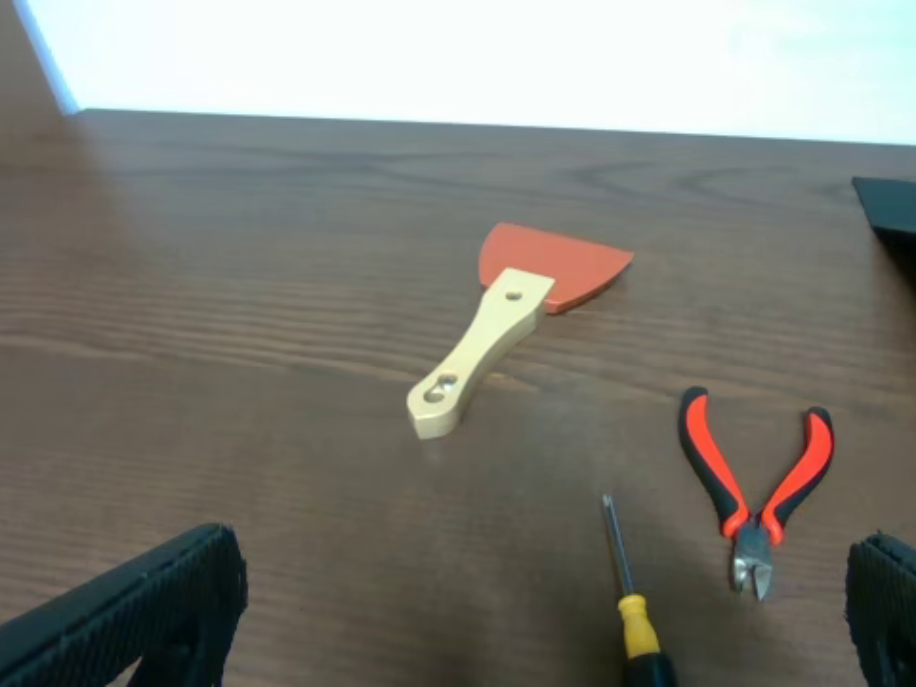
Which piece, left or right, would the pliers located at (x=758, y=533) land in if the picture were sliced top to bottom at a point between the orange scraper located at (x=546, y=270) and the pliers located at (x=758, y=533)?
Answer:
Right
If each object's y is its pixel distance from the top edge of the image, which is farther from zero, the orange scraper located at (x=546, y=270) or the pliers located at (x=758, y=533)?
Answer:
The pliers
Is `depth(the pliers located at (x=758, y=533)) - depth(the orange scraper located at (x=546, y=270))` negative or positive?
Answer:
Negative
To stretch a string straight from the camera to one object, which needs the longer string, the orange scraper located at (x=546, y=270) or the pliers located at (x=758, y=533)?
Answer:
The orange scraper
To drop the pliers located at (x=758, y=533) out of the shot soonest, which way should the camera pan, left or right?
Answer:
Left
